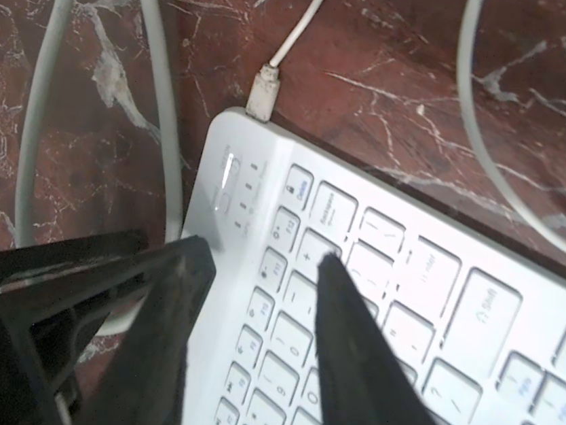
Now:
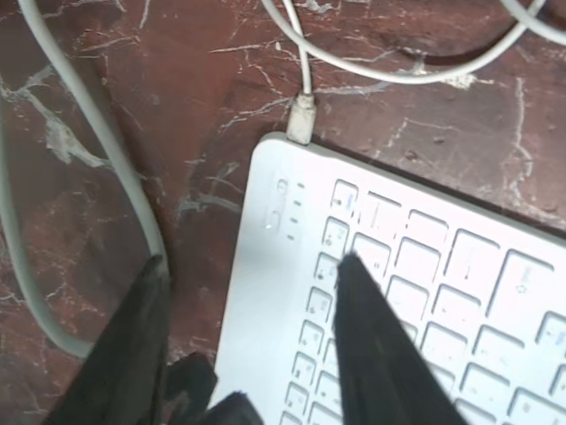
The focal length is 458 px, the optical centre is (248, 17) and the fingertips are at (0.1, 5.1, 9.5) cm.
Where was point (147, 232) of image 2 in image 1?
[169, 223]
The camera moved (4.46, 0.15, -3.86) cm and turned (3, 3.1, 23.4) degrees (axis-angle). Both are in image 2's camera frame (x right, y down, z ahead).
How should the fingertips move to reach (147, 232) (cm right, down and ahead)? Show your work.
Match in image 1: (169, 223)
Lens distortion: small
Without the rotation = (169, 223) rotated by (-3, -3.1, -23.4) degrees = (238, 273)
Disparity in x = 238 − 147 = 91 px
Pixels from centre = 238 − 248 = -10 px
Depth = (focal length × move right − pixels from centre × move ahead) / disparity = (458 × 4.46 − (-10) × (-3.86)) / 91 = (2042.68 − 38.6) / 91 = 2004.08 / 91 = 22.0 cm
Right of the camera ≈ -4.8 cm
Down from the camera ≈ 9.6 cm
From the fingertips = (right, down, depth) − fingertips = (-4.8, 9.6, 22.0) − (0.1, 5.1, 9.5) = (-4.9, 4.5, 12.5) cm
Between the fingers? no
